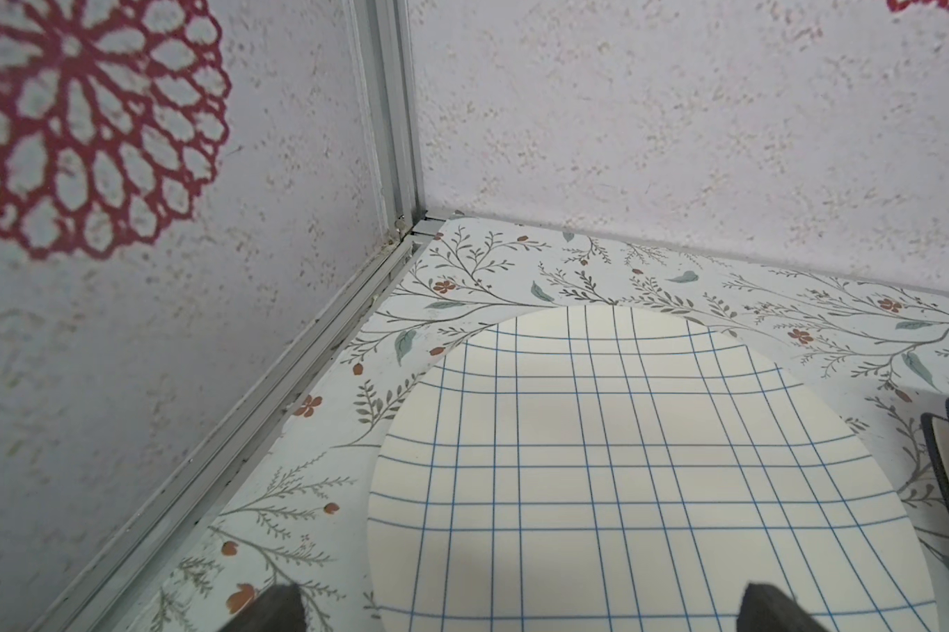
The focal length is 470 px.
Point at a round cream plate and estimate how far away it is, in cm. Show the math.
Pixel: (615, 507)
Edges: (367, 534), (915, 534)
Size in the image = 915 - 367 = 548 px
Physical size ~ 25.0 cm
Depth = focal length * physical size / size in the image = 470 * 25.0 / 548 = 21.4 cm
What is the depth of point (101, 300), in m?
0.233
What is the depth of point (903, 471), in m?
0.253
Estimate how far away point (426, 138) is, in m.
0.455
